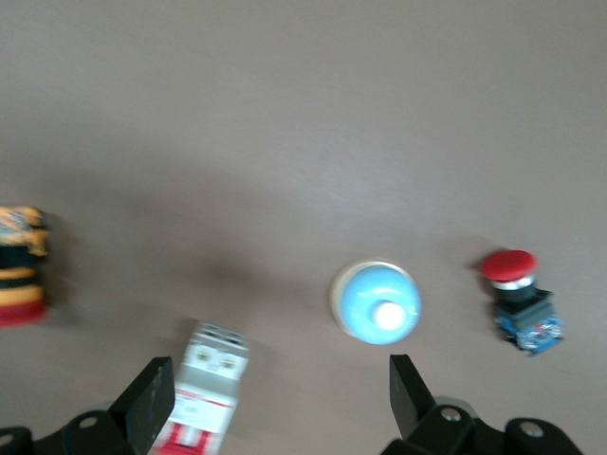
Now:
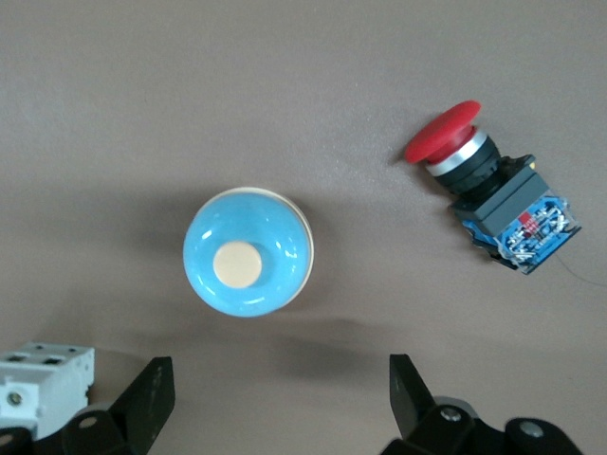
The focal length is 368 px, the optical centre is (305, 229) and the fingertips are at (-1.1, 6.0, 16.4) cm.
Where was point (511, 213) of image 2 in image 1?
[532, 321]
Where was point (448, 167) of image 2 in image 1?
[509, 287]
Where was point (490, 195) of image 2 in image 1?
[523, 308]
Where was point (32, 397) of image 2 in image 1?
[238, 365]
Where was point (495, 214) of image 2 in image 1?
[524, 320]
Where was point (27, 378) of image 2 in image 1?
[229, 351]
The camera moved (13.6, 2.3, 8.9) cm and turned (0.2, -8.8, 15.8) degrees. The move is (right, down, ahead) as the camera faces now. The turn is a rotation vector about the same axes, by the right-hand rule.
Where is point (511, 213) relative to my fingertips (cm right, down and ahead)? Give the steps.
Same point in image 1: (532, 321)
Lens distortion: small
Corrected for the turn = (532, 321) rotated by (-0.2, 8.8, -15.8) degrees = (638, 252)
Parallax in x = 638 − 511 = 127 px
Pixels from centre = 638 − 305 = 333 px
Depth = (focal length × move right − pixels from centre × move ahead) / parallax = (368 × 13.6 − 333 × 8.9) / 127 = (5004.8 − 2963.7) / 127 = 2041.1 / 127 = 16.1 cm
Right of the camera = (x − centre x) × depth / focal length = (511 − 305) × 16.1 / 368 = 9.0 cm
Down from the camera = (y − centre y) × depth / focal length = (213 − 229) × 16.1 / 368 = -0.7 cm
Offset = (right, down, depth) − fingertips = (9.0, -0.7, 16.1) − (-1.1, 6.0, 16.4) = (10.1, -6.7, -0.3) cm
If I closed now, would that point be between the fingertips? no
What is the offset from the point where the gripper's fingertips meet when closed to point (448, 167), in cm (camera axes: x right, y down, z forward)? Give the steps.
Same point in image 1: (509, 287)
Lens distortion: small
Corrected for the turn = (509, 287) rotated by (-0.2, 8.8, -15.8) degrees = (600, 222)
Parallax in x = 600 − 448 = 152 px
Pixels from centre = 600 − 305 = 295 px
Depth = (focal length × move right − pixels from centre × move ahead) / parallax = (368 × 13.6 − 295 × 8.9) / 152 = (5004.8 − 2625.5) / 152 = 2379.3 / 152 = 15.7 cm
Right of the camera = (x − centre x) × depth / focal length = (448 − 305) × 15.7 / 368 = 6.1 cm
Down from the camera = (y − centre y) × depth / focal length = (167 − 229) × 15.7 / 368 = -2.6 cm
Offset = (right, down, depth) − fingertips = (6.1, -2.6, 15.7) − (-1.1, 6.0, 16.4) = (7.2, -8.6, -0.7) cm
If I closed now, would that point be between the fingertips? no
